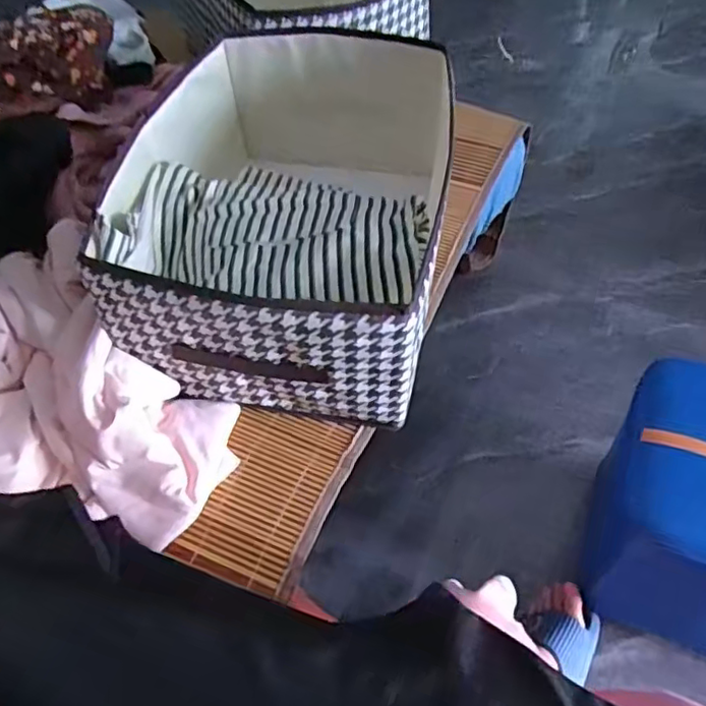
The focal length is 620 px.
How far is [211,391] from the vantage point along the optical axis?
626 millimetres

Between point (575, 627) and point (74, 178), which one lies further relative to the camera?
point (575, 627)

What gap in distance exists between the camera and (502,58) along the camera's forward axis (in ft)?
8.015

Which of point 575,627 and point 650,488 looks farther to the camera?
point 575,627

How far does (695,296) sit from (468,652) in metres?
1.091

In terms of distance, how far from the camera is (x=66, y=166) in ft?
2.223

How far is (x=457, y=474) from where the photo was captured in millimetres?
1090

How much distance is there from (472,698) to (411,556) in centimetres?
63.6

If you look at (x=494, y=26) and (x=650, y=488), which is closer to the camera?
(x=650, y=488)

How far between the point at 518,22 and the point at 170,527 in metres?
2.481

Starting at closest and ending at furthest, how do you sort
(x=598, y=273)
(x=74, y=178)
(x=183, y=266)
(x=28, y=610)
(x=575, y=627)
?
1. (x=28, y=610)
2. (x=183, y=266)
3. (x=74, y=178)
4. (x=575, y=627)
5. (x=598, y=273)

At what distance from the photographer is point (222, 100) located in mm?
790

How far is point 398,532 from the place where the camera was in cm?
104.3

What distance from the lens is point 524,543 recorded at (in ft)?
3.335

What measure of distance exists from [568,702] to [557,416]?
2.484 feet

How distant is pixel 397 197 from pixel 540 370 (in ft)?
2.174

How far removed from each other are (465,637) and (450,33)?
2.392m

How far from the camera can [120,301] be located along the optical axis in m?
0.543

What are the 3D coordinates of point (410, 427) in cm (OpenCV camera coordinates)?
(10.2, 13.3, 110.5)

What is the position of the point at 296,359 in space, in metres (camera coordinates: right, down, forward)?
(-0.050, 0.006, 0.544)

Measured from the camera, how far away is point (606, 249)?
1.393 m

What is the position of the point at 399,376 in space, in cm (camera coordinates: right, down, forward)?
(4.2, 2.2, 55.9)

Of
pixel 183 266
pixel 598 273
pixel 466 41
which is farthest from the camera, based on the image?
pixel 466 41
